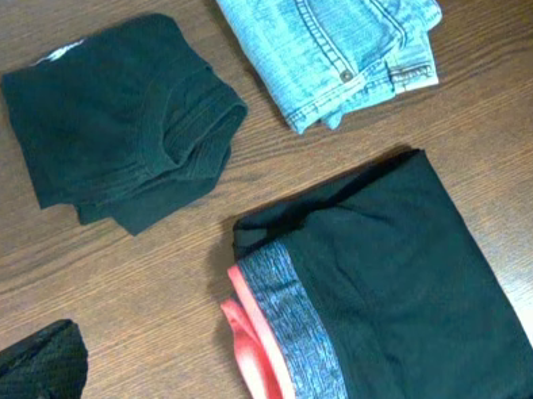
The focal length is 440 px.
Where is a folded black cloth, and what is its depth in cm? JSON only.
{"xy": [121, 118], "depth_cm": 33.6}
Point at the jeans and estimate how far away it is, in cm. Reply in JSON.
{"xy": [323, 23], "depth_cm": 34.8}
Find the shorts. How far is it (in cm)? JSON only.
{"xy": [390, 295], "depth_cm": 33.2}
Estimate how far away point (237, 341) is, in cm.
31.6
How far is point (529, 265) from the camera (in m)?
0.361
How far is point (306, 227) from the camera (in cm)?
32.9
